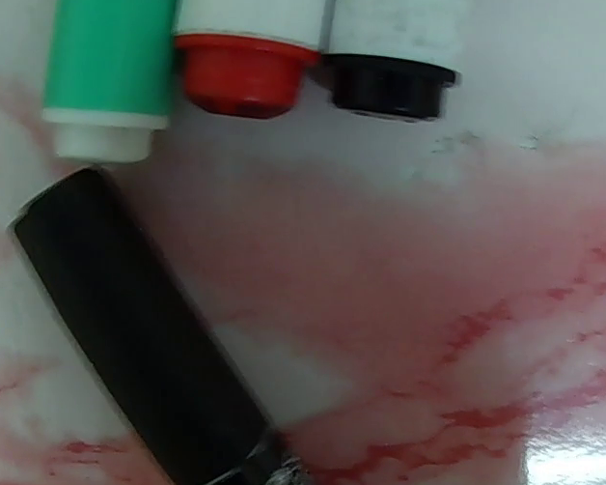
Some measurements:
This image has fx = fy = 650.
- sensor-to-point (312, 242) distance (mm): 82
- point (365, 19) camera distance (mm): 63
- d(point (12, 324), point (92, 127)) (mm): 33
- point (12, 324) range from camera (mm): 84
